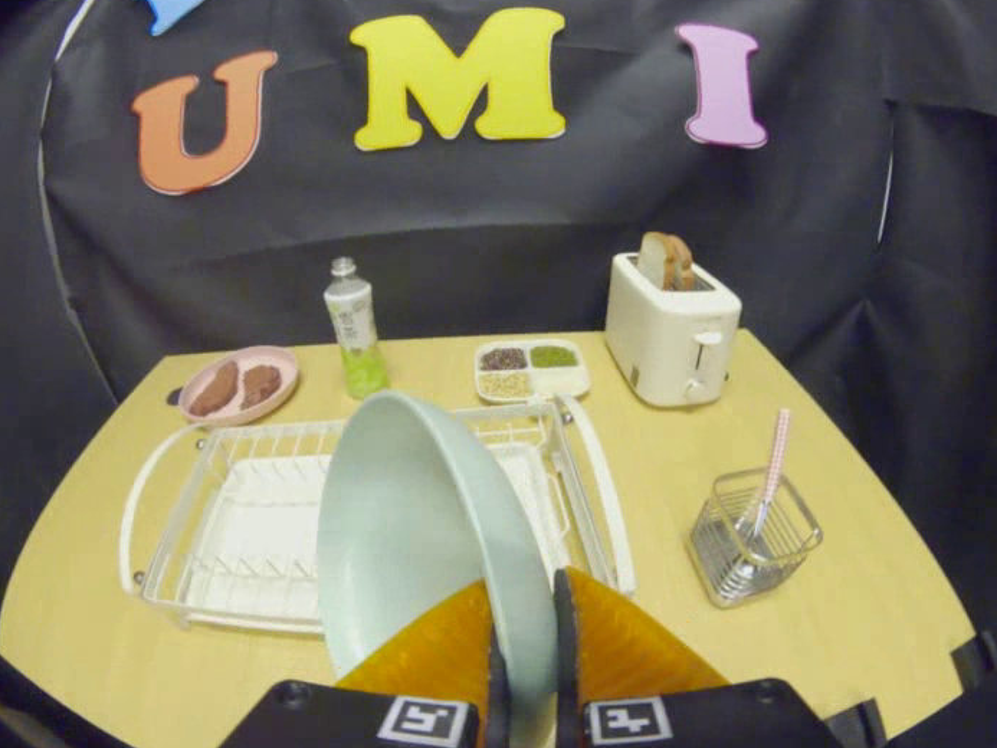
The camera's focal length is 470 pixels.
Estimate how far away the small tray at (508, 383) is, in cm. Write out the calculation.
Actual span: about 16.8 cm
Edges: (473, 374), (586, 365)
Span in pixels = sqrt((586 - 473)^2 + (374 - 365)^2) = 113 px
Distance from the camera = focal length * actual span / span in pixels = 470 * 16.8 / 113 = 69.9 cm
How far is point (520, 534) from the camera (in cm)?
12.4
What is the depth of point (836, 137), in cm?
63.5
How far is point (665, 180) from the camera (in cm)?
70.2
